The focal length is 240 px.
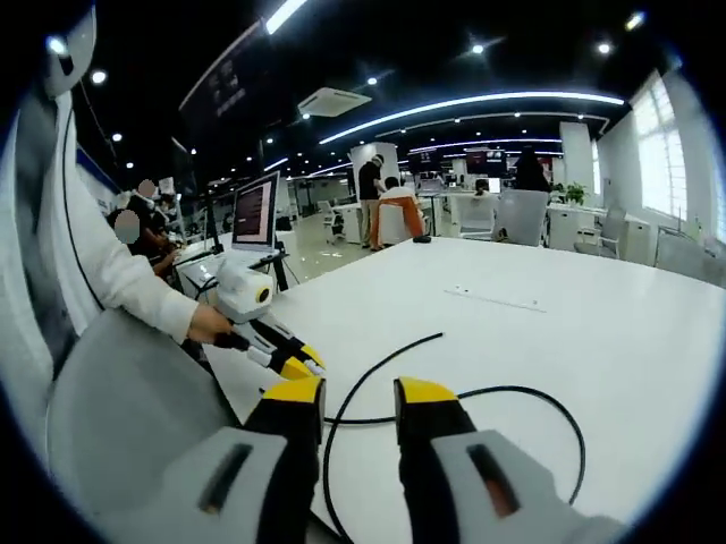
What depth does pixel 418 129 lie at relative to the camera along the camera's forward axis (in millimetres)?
4971

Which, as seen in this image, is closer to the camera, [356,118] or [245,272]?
[245,272]

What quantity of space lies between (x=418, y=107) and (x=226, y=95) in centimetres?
413.4

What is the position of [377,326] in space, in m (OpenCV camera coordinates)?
(0.032, 0.120, 0.515)

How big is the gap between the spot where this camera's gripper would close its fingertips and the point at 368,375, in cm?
26.7

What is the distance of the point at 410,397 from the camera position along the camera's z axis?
0.090 m

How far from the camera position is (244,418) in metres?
0.292

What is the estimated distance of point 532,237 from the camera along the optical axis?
44.28 inches

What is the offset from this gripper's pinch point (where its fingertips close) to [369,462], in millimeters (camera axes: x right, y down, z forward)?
(4, 166, 92)

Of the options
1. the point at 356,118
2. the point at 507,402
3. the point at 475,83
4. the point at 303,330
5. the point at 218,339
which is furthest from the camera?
the point at 356,118

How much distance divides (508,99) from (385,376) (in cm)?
491.8

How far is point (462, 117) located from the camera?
4.062 metres

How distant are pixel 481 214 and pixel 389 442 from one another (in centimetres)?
265.4

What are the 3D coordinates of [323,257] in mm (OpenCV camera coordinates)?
(-630, -236, 3872)

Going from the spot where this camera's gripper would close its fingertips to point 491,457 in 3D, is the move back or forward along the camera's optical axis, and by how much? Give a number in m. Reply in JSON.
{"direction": "back", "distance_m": 0.080}

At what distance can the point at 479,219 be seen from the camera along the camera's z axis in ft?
7.990

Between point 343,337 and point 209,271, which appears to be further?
point 209,271

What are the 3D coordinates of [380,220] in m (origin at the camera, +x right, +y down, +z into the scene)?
(0.218, -0.624, 2.827)

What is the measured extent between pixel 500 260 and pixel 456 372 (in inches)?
24.09

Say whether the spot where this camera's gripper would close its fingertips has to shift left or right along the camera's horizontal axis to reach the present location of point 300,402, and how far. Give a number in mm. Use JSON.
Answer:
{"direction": "left", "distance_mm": 29}

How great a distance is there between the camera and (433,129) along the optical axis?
480.5 centimetres

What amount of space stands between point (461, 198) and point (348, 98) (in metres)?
2.180

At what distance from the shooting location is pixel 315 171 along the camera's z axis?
5.266 metres

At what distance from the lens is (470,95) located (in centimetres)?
284.7

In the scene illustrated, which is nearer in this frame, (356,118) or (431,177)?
(431,177)

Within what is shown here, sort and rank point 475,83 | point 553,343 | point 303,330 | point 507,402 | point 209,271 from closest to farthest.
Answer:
point 507,402 < point 553,343 < point 303,330 < point 209,271 < point 475,83

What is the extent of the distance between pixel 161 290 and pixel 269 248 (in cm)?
41.3
